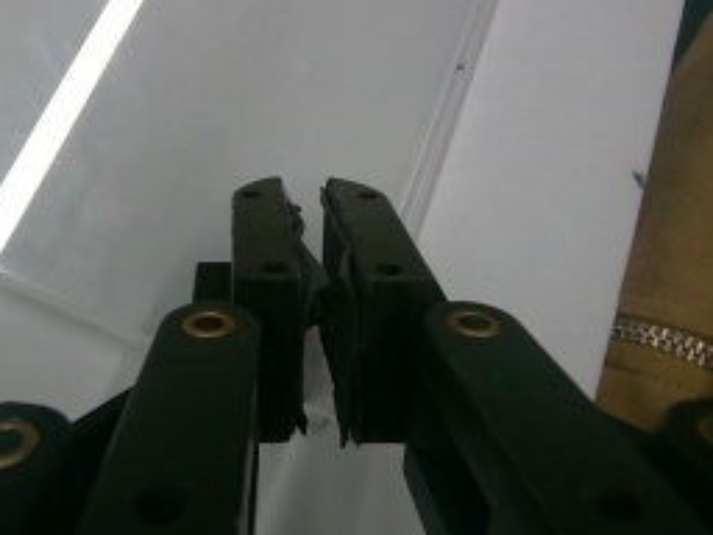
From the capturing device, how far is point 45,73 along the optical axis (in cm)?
13.1

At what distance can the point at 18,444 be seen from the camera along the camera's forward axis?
0.185ft

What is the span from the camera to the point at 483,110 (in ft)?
0.487

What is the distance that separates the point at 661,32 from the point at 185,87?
0.119 meters

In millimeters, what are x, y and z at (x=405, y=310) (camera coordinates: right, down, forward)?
(6, 6, 84)

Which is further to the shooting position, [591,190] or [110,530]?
[591,190]

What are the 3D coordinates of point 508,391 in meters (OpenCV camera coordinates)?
(0.016, 0.013, 0.069)

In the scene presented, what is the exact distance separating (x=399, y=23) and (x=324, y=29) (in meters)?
0.019

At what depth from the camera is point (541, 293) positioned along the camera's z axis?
0.457ft

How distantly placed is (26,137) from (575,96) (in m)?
0.128

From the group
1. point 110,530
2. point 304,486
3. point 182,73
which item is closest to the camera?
point 110,530

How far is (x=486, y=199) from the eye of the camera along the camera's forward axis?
14.2 cm

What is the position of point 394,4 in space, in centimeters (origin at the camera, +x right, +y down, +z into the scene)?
(0.9, -6.6, 15.4)

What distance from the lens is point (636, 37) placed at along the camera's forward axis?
15.9 cm

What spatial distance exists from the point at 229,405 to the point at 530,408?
3.2cm

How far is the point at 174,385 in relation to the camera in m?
0.065

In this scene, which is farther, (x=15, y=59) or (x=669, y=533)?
(x=15, y=59)

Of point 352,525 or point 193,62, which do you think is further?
point 193,62

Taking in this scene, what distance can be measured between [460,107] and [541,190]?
27 mm

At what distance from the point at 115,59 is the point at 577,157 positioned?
0.363ft

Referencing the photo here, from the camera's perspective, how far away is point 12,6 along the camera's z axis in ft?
0.437

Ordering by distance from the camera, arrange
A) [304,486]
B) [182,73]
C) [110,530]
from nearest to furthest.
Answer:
1. [110,530]
2. [304,486]
3. [182,73]

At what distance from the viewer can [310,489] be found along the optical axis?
11.8 cm
